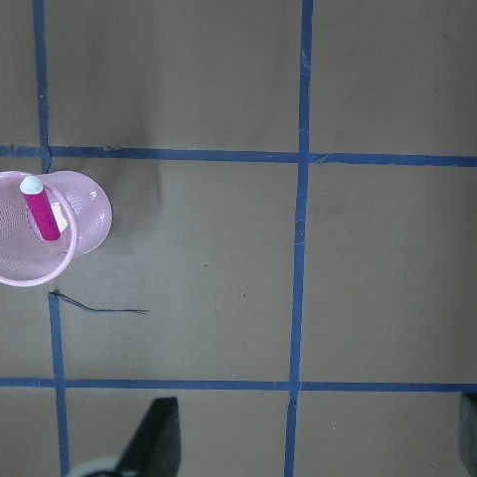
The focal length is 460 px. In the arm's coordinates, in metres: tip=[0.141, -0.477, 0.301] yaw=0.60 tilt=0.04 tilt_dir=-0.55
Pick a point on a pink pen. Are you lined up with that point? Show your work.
Pink pen: pixel (32, 188)
Going straight down, the gripper lands at: (290, 256)
Error right in the picture: about -0.189 m
Error up in the picture: about 0.075 m
Picture right, in the arm's axes = (cos(yaw), sin(yaw)) = (cos(0.60), sin(0.60)) = (0.825, 0.565)
Picture up, in the arm's axes = (-sin(yaw), cos(yaw)) = (-0.565, 0.825)
Move = error right * picture right + error up * picture up = -0.189 * (0.825, 0.565) + 0.075 * (-0.565, 0.825) = (-0.198, -0.045) m
New position = tip + move = (0.141, -0.477) + (-0.198, -0.045) = (-0.057, -0.522) m
Length of the move = sqrt((-0.198)^2 + (-0.045)^2) = 0.203 m
Lined up (within 0.02 m)? 0.203 >= 0.02, so no
